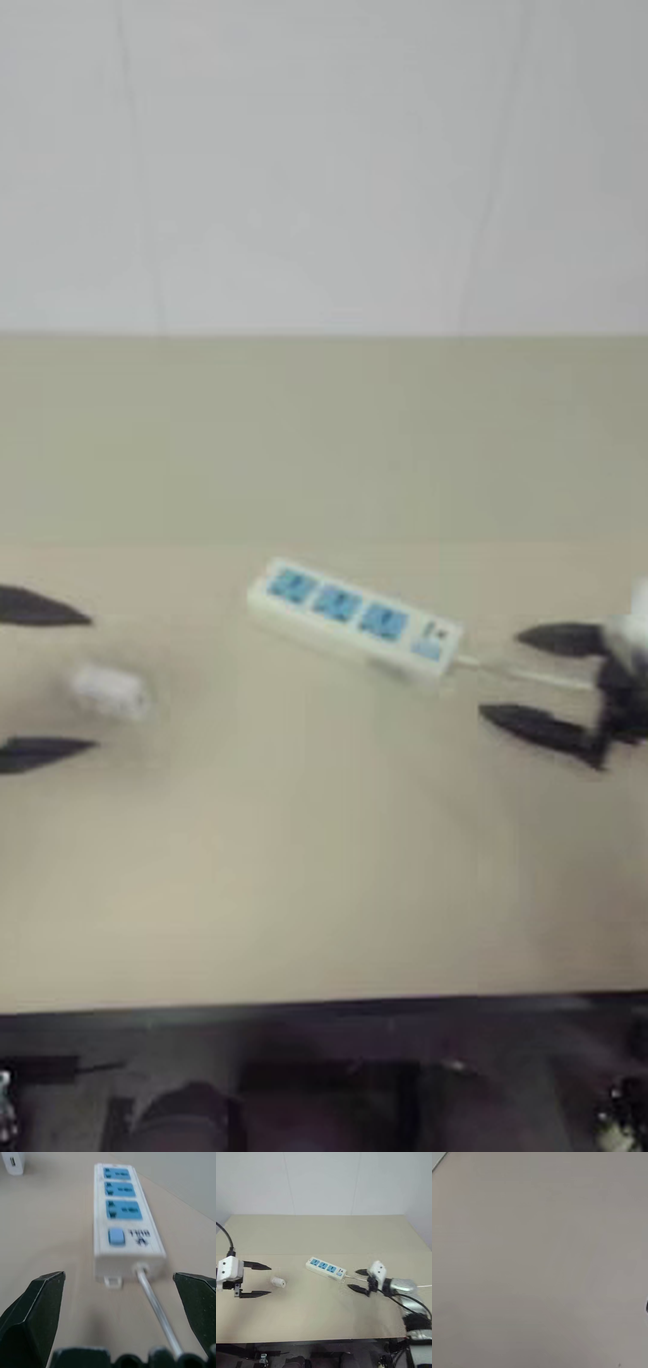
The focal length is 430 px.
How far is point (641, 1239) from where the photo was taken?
232 millimetres

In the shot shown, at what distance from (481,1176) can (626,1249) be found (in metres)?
0.107

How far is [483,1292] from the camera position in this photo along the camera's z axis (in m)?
0.240

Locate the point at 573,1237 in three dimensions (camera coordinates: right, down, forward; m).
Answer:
(0.018, -0.012, 0.242)

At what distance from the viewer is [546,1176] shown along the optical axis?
266 millimetres

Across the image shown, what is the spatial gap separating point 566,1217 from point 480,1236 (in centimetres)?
5.2

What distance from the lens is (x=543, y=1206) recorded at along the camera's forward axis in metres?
0.257

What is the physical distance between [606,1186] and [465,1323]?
0.111m

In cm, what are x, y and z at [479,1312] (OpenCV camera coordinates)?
(-3.3, 2.9, 23.4)

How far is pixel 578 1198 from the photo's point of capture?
253 mm

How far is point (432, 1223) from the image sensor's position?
271 mm

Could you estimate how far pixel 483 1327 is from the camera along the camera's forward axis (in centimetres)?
22.9

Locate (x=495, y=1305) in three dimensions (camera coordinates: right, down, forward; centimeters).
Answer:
(-2.4, 2.5, 23.4)

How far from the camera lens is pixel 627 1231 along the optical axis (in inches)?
9.31

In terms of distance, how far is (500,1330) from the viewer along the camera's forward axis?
0.740 ft
